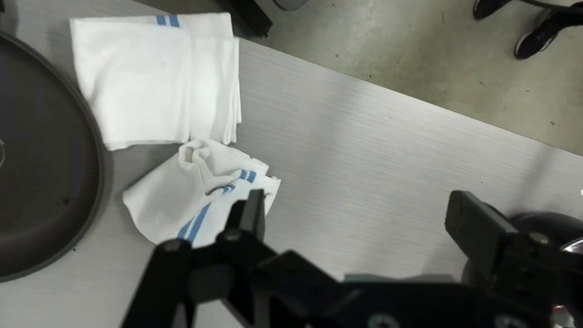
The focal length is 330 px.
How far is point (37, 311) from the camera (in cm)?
48.5
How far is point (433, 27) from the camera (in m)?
1.46
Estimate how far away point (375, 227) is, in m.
0.54
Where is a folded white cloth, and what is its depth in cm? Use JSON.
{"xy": [141, 86], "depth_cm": 40.6}
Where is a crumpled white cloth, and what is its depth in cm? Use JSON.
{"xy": [173, 196], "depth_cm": 46.8}
